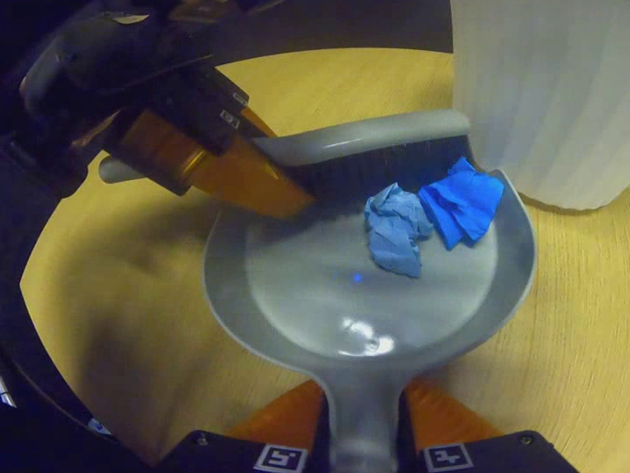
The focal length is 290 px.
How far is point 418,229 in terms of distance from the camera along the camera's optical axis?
162 mm

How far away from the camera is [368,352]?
138 millimetres

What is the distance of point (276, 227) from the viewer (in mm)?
197

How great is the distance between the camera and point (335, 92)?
1.268ft

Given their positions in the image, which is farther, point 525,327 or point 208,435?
point 525,327

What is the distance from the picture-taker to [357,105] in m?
0.359

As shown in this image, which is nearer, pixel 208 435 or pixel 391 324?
pixel 208 435

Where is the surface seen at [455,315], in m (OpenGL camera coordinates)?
(0.076, -0.049, -0.135)

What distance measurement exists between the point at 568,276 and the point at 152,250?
1.497 feet

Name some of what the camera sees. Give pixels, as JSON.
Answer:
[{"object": "white bin", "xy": [557, 83]}]

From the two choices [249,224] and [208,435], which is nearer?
[208,435]

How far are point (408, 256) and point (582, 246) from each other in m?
0.194

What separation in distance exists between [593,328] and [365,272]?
0.710 feet

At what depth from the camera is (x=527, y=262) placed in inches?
4.42

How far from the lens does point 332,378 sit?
11.6 cm

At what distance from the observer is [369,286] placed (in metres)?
0.162

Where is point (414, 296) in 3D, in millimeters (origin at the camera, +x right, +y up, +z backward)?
(56, -39, -150)

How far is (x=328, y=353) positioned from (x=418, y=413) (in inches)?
2.64
